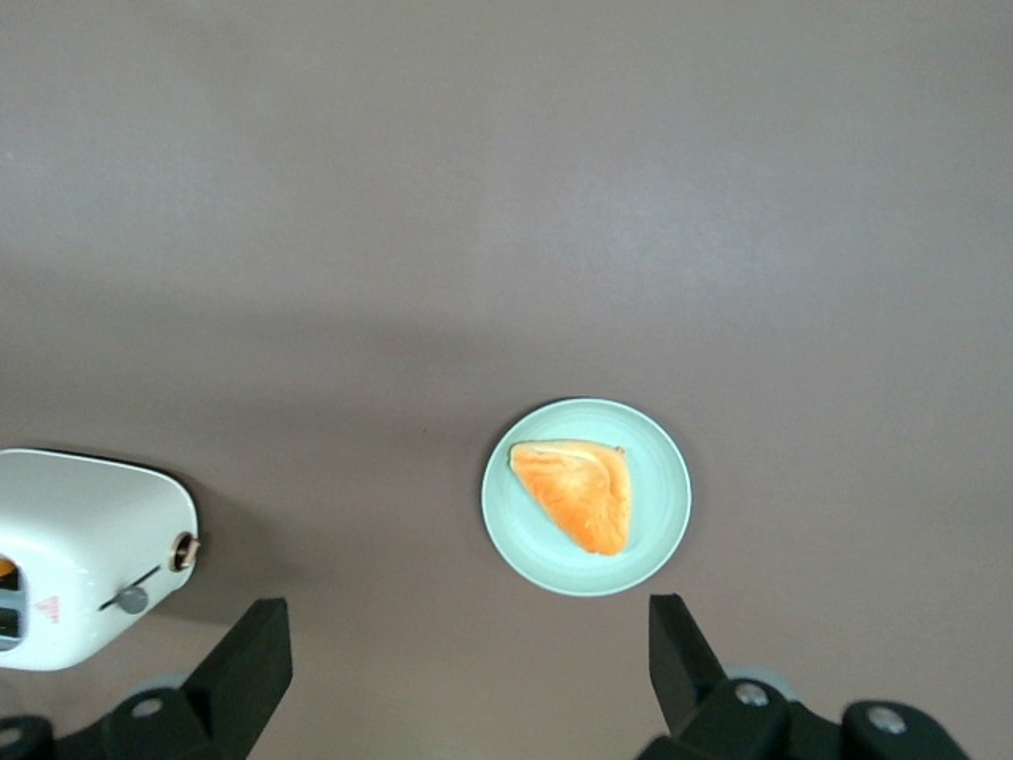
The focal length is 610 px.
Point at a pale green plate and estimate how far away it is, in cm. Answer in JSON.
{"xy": [529, 539], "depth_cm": 61.2}
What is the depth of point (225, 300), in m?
0.596
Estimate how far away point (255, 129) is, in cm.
56.8
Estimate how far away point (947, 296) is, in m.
0.566
